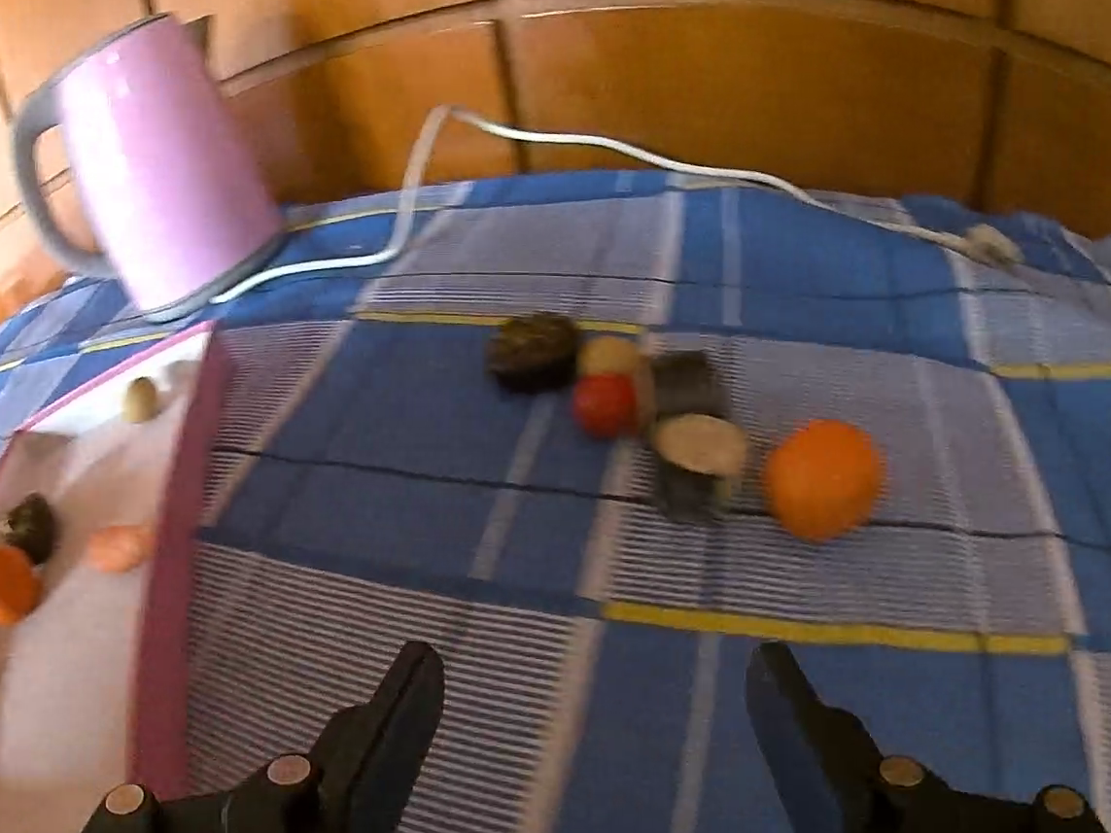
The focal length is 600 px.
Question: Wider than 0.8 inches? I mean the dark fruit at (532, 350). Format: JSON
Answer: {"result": true}

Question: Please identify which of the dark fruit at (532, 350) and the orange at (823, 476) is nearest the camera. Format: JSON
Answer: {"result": "orange"}

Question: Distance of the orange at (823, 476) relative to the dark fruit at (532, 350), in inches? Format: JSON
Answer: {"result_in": 5.3}

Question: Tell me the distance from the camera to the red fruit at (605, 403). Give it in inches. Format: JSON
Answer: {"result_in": 8.9}

